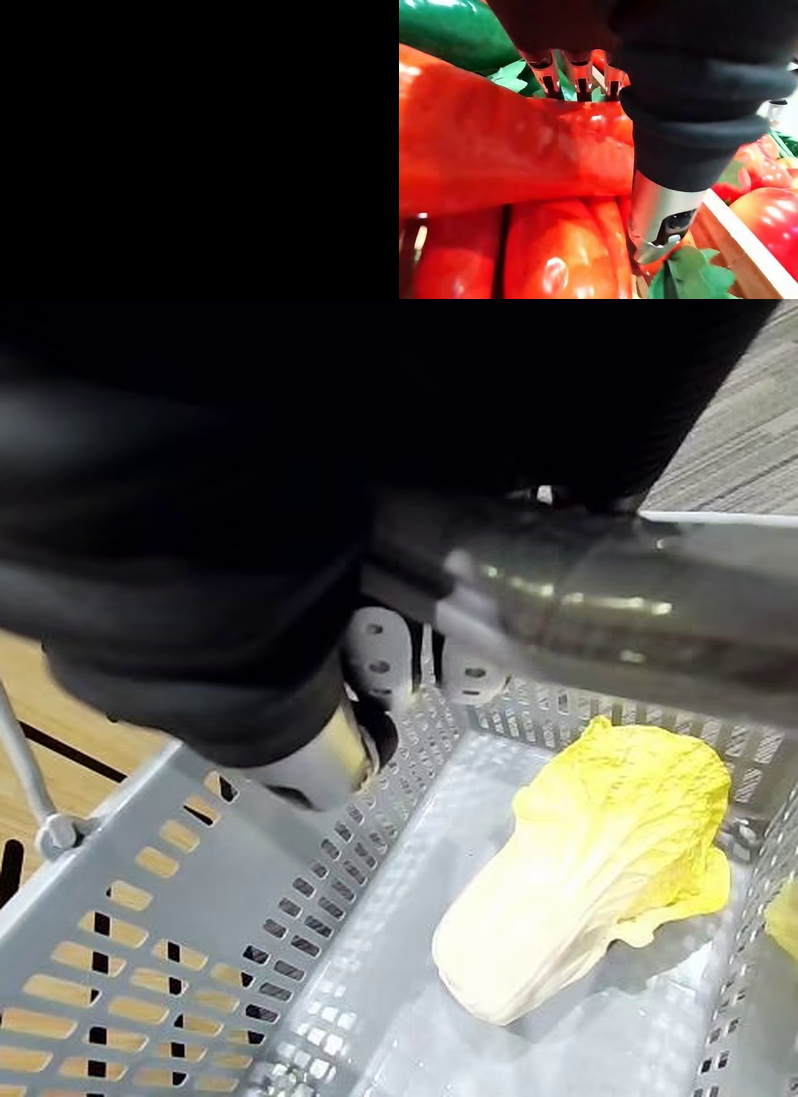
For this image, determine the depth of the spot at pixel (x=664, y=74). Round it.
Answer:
~2 inches.
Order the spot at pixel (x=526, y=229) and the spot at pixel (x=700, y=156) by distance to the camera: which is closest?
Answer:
The spot at pixel (x=700, y=156).
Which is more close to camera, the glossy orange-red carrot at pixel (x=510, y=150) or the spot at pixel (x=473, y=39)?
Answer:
The glossy orange-red carrot at pixel (x=510, y=150).
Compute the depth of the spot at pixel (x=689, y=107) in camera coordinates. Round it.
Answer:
~2 inches.
